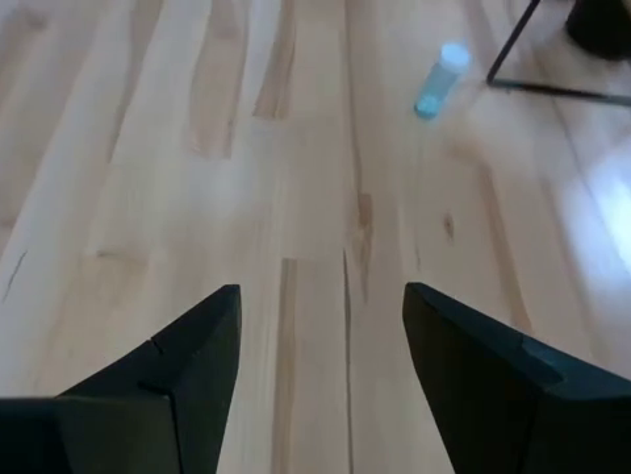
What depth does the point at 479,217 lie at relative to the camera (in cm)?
34.7

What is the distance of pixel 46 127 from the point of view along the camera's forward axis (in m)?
0.310

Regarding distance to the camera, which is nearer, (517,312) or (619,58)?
(517,312)

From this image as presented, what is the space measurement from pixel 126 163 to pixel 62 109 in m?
0.075

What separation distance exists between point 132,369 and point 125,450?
2.0cm

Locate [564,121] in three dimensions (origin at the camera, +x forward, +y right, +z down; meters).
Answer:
(0.430, 0.243, -0.113)

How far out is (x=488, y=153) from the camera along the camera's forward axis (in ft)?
1.265

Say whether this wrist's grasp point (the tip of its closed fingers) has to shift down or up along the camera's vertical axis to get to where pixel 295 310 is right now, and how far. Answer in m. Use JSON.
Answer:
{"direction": "down", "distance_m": 0.029}

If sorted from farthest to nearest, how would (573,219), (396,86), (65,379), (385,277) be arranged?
(396,86), (573,219), (385,277), (65,379)

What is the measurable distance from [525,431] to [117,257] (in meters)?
0.262

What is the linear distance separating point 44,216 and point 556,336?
36.0 centimetres

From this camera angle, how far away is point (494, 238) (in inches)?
13.35

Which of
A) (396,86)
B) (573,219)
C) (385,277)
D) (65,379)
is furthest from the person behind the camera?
(396,86)

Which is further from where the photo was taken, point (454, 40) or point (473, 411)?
point (454, 40)

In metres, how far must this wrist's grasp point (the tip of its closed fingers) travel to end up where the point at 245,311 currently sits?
0.171

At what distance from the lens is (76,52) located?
13.95 inches

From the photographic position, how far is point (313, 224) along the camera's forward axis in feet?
1.027

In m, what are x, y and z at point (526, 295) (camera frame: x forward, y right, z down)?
(0.319, 0.153, 0.043)

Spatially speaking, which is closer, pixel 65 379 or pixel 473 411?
pixel 473 411

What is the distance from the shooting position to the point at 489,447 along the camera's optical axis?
0.239ft

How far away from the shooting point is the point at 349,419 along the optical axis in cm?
25.0

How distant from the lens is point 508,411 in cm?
6.7

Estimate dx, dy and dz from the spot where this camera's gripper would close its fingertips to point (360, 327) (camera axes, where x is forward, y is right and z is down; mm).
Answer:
(171, 25, 40)

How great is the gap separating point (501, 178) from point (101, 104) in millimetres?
337

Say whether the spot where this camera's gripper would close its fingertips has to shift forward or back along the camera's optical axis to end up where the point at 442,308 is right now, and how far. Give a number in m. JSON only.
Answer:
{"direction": "back", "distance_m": 0.020}

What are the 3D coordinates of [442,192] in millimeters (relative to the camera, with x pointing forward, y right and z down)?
(352, 102, -36)

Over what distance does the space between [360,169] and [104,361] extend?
23.0cm
